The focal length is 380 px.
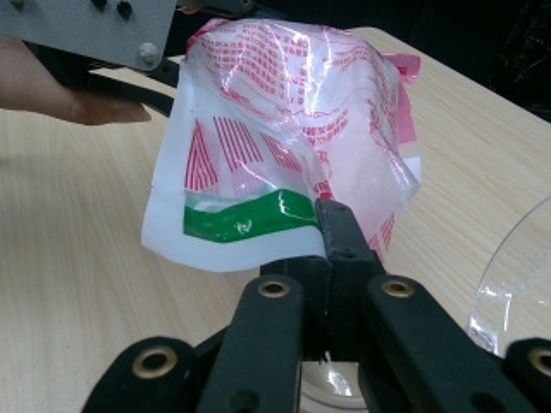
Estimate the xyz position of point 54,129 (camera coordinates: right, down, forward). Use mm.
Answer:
(-230, -80, 391)

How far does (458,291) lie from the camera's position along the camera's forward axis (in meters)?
0.28

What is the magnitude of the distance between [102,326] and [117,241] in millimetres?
71

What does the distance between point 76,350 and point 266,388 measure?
228 mm

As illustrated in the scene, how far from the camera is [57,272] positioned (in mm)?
271

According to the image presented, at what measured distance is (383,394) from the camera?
0.07 metres

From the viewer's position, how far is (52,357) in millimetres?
229

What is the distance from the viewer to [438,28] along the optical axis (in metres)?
1.44

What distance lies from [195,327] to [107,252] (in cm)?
9.6

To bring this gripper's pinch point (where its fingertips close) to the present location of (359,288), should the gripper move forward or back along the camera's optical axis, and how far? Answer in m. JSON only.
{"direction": "back", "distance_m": 0.031}

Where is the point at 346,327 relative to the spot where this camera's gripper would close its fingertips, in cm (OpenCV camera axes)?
(0.5, 2.0, -3.0)

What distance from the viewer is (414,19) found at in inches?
57.15

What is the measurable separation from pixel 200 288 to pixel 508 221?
27.8cm

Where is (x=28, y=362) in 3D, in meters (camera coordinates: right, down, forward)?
(-0.149, 0.094, 0.227)

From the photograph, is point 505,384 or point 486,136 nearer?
point 505,384

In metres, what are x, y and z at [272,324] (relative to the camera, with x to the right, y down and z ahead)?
(0.000, 0.020, 0.064)

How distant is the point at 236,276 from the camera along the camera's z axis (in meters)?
0.28

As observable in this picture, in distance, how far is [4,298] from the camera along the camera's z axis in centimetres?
25.5

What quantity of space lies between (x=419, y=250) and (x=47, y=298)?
0.915ft

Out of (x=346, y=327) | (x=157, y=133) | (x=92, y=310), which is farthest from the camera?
(x=157, y=133)

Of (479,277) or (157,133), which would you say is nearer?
(479,277)

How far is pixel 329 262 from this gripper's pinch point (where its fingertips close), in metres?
0.03

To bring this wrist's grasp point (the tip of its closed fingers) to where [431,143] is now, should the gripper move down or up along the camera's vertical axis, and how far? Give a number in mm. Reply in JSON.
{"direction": "up", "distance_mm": 77}

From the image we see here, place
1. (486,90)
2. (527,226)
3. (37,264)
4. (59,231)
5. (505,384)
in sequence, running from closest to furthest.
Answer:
1. (505,384)
2. (527,226)
3. (37,264)
4. (59,231)
5. (486,90)

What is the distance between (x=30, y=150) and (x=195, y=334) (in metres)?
0.26

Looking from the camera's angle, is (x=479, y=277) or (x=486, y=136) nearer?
(x=479, y=277)

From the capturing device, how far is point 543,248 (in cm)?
13.4
